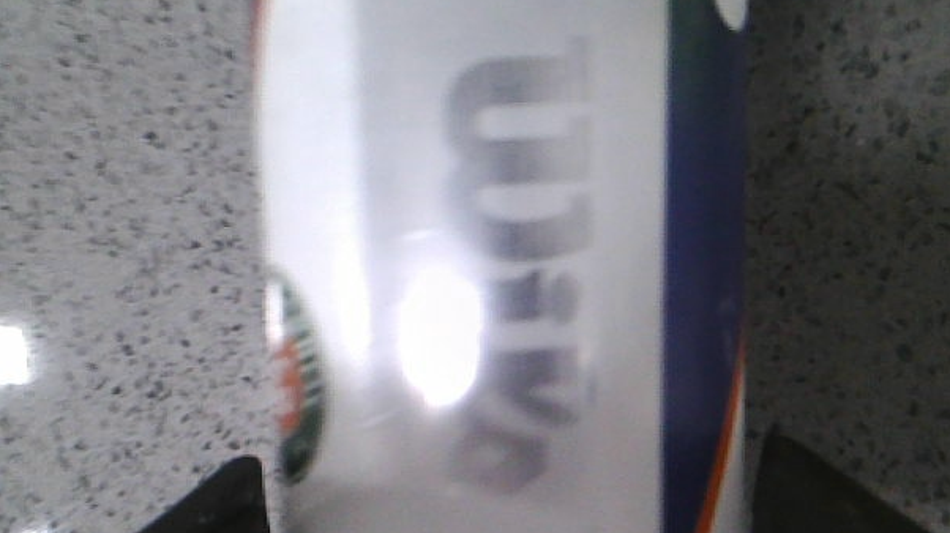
To center the can located at column 499, row 114 on the tool axis, the gripper moves 0.2cm to the left and 6.1cm up.
The can located at column 499, row 114 lies at roughly 7.3cm from the camera.
